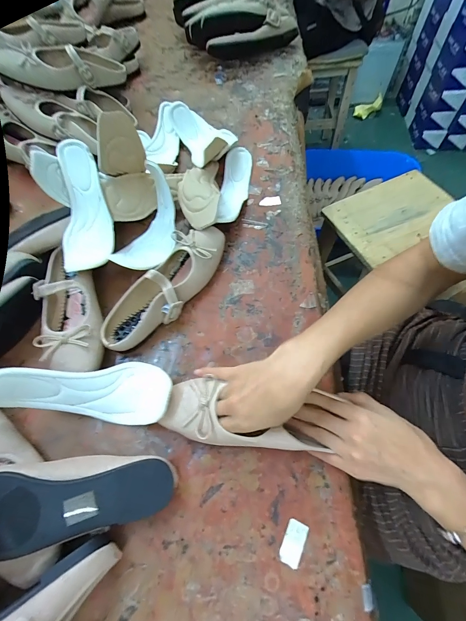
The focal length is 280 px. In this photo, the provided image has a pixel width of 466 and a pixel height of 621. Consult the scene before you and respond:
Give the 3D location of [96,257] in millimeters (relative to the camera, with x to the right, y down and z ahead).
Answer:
(-212, -83, 441)

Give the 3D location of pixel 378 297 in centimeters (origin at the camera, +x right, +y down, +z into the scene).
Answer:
(15.7, -1.4, 30.5)

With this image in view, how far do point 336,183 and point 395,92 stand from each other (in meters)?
0.828

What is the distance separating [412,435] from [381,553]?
0.819 feet

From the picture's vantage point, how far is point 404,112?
1.690 meters

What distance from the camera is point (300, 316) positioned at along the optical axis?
0.428m

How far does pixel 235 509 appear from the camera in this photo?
0.329 metres

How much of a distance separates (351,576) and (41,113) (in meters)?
0.883

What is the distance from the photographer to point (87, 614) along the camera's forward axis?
11.65 inches

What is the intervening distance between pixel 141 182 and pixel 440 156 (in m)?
1.777

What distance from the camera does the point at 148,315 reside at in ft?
1.351

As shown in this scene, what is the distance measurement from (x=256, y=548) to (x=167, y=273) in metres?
0.387

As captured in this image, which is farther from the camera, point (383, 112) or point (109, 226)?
point (383, 112)

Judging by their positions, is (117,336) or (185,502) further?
(117,336)

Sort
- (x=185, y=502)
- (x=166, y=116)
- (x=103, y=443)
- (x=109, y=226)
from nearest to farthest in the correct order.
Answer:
(x=185, y=502), (x=103, y=443), (x=109, y=226), (x=166, y=116)

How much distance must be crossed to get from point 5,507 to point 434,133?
6.827 feet

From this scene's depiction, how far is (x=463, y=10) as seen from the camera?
1.148 metres

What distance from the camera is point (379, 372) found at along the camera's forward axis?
425 mm

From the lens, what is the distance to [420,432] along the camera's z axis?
0.985ft

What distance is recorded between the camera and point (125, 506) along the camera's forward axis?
303 mm

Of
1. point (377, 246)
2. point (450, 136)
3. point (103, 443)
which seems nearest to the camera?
point (103, 443)

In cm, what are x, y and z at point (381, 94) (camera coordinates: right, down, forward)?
(86.8, -126.1, 165.8)
